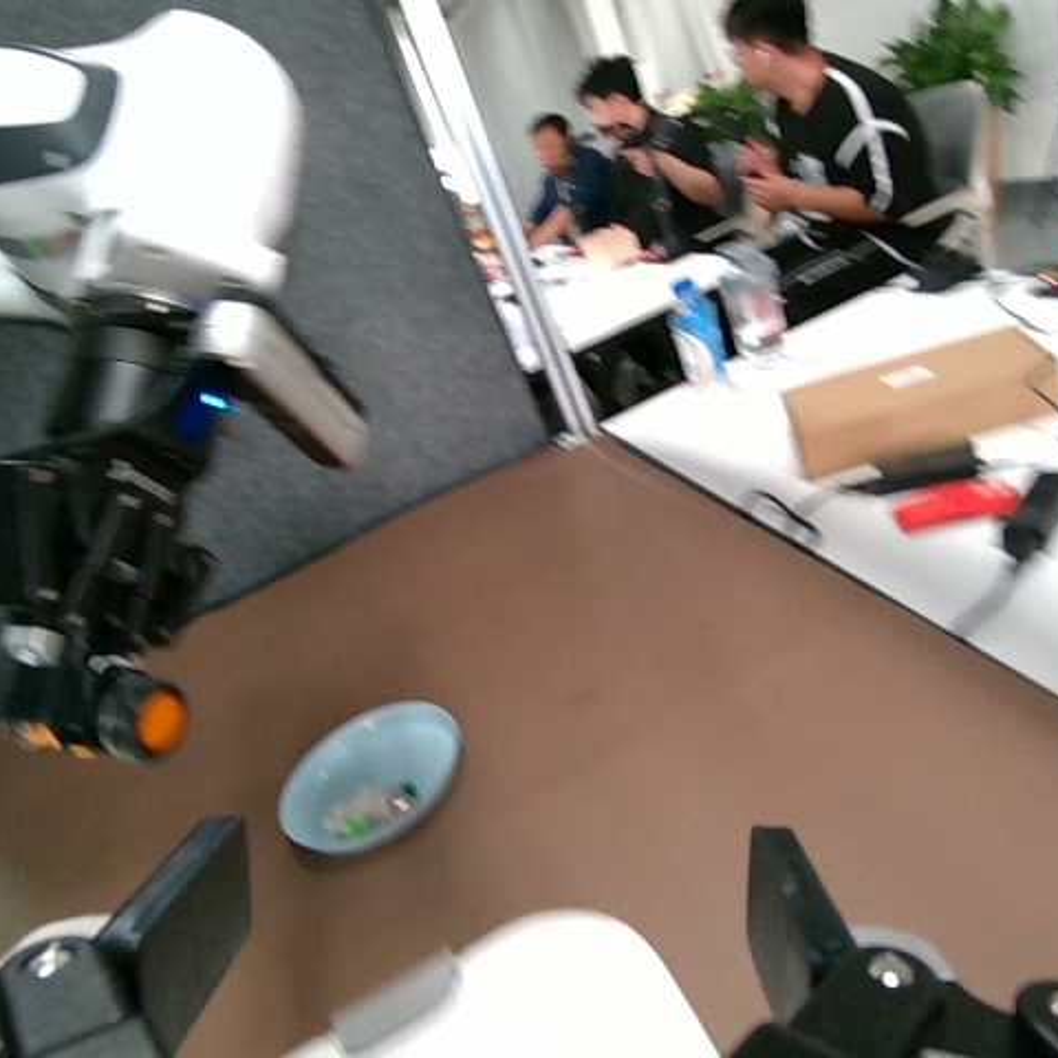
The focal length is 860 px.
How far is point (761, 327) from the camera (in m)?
1.440
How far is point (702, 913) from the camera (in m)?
0.579
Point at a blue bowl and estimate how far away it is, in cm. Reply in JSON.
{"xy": [373, 779], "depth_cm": 81.8}
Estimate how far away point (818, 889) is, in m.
0.125
